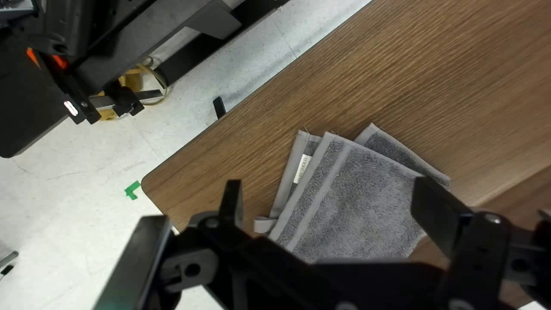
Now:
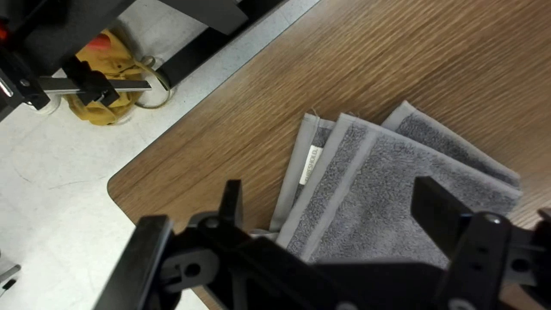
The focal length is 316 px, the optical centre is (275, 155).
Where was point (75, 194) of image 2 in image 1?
[74, 184]
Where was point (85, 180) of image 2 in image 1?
[83, 171]
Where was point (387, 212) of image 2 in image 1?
[357, 204]
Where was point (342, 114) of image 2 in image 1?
[326, 132]
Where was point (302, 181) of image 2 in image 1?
[295, 181]
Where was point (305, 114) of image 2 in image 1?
[299, 131]
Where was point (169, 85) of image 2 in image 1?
[166, 84]
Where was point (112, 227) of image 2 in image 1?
[109, 216]
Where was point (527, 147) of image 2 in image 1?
[457, 157]
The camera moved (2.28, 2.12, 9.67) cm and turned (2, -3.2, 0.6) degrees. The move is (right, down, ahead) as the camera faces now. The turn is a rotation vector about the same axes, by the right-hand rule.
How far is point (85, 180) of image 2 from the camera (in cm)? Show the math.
Match in image 1: (83, 171)
Lens distortion: small
Corrected for the turn = (83, 171) rotated by (-2, 3.2, -0.6) degrees = (106, 183)
Disparity in x = 106 - 85 = 21 px
Pixels from centre = 106 - 275 = -169 px
Depth = (focal length · move right - pixels from centre · move ahead) / disparity = (316 · 2.28 - (-169) · 9.67) / 21 = (720.48 - (-1634.23)) / 21 = 2354.71 / 21 = 112.1 cm
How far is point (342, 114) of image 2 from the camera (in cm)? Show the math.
Match in image 1: (326, 132)
Lens distortion: small
Corrected for the turn = (326, 132) rotated by (-2, 3.2, -0.6) degrees = (344, 142)
Disparity in y = 142 - 114 = 28 px
Pixels from centre = 142 - 155 = -13 px
Depth = (focal length · move down - pixels from centre · move ahead) / disparity = (316 · 2.12 - (-13) · 9.67) / 28 = (669.92 - (-125.71)) / 28 = 795.63 / 28 = 28.4 cm
